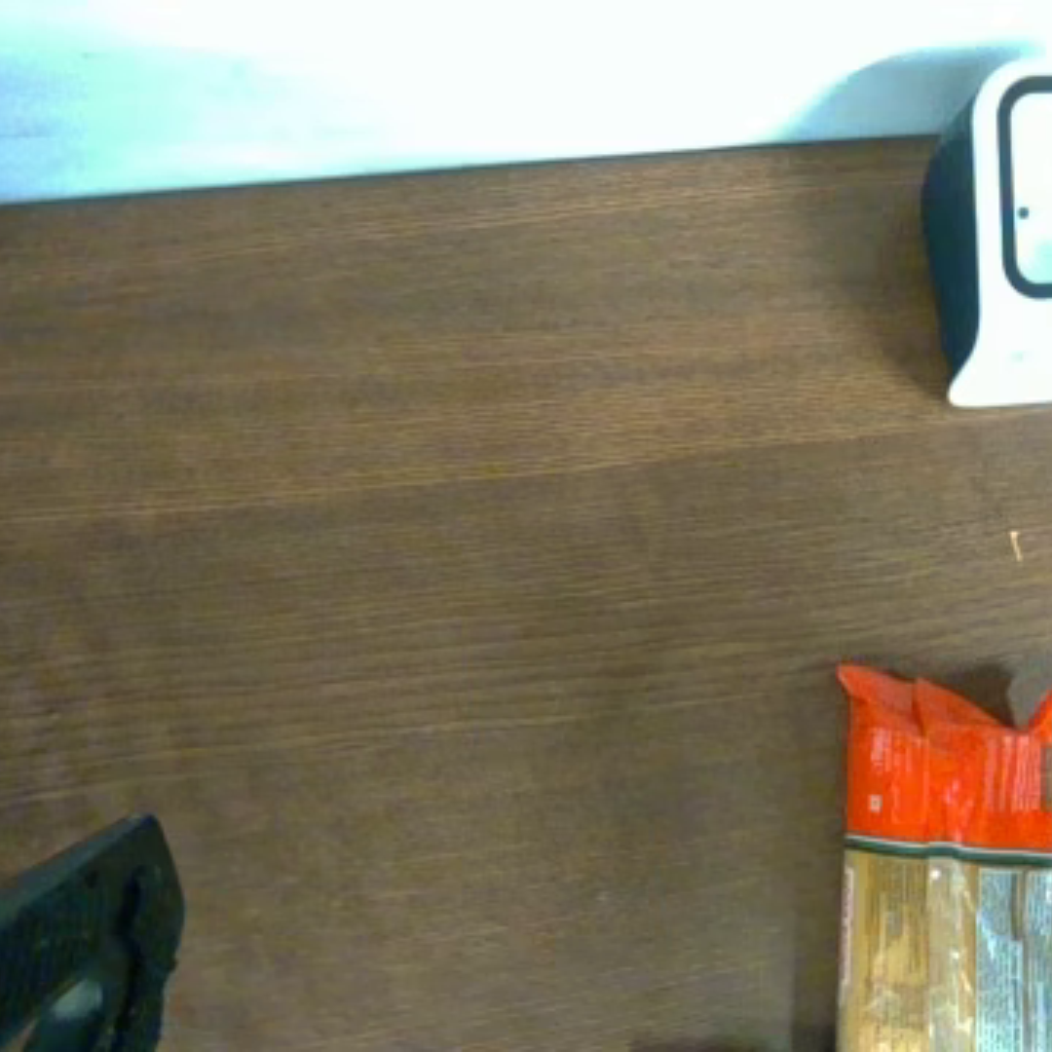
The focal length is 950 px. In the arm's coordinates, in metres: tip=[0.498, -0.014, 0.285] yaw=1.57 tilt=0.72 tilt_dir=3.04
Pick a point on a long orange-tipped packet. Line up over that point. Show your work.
Long orange-tipped packet: at (951, 977)
Spot straight below the gripper: (585, 800)
Error right in the picture ≈ 0.134 m
Error up in the picture ≈ -0.062 m
Picture right, in the arm's axes = (cos(yaw), sin(yaw)) = (cos(1.57), sin(1.57)) = (0.001, 1.000)
Picture up, in the arm's axes = (-sin(yaw), cos(yaw)) = (-1.000, 0.001)
Move = error right * picture right + error up * picture up = 0.134 * (0.001, 1.000) + (-0.062) * (-1.000, 0.001) = (0.062, 0.134) m
Goal = tip + move = (0.498, -0.014) + (0.062, 0.134) = (0.560, 0.120) m
Length of the move = sqrt(0.062^2 + 0.134^2) = 0.148 m
Already lined up (within 0.02 m)? 0.148 >= 0.02, so no
